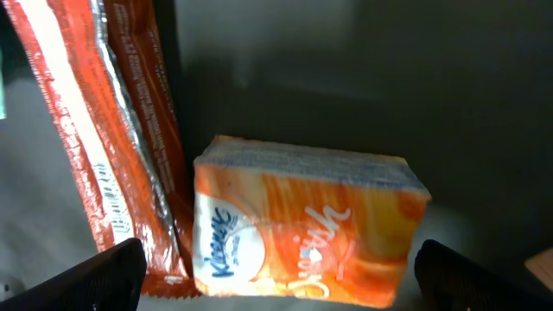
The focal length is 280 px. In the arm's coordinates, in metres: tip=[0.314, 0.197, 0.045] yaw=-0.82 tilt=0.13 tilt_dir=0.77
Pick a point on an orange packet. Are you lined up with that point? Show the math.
Orange packet: at (309, 212)
Going straight down, the gripper lands at: (275, 255)
Gap right in the image ~ 0.010 m
Gap up in the image ~ 0.019 m
Image right, in the arm's axes = (cos(yaw), sin(yaw)) = (cos(-0.82), sin(-0.82)) = (0.682, -0.731)
Image up, in the arm's axes = (-sin(yaw), cos(yaw)) = (0.731, 0.682)
Move = gap right * image right + gap up * image up = 0.010 * (0.682, -0.731) + 0.019 * (0.731, 0.682) = (0.021, 0.006) m
New position = tip + move = (0.314, 0.197) + (0.021, 0.006) = (0.335, 0.203) m
Distance to move = sqrt(0.021**2 + 0.006**2) = 0.022 m
Lined up (within 0.02 m)? 0.022 >= 0.02, so no
